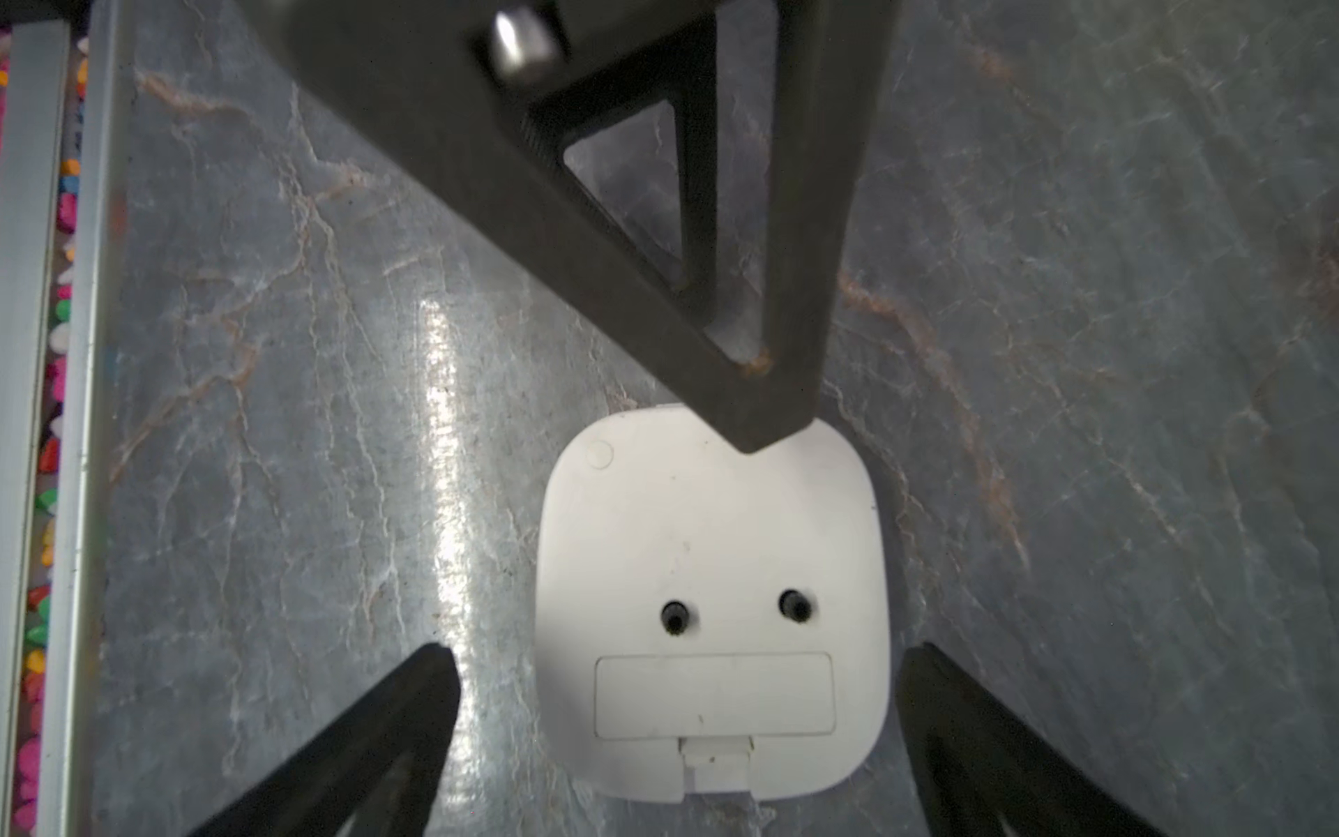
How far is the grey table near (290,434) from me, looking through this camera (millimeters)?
The depth is 161 mm.

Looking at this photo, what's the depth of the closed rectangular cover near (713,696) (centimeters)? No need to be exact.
Depth: 11 cm.

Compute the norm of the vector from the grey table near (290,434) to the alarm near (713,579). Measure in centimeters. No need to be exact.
Approximately 15 cm.

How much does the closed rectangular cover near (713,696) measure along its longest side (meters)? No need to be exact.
Around 0.06 m, longest side.

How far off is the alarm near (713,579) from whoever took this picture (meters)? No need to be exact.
Its depth is about 0.12 m.

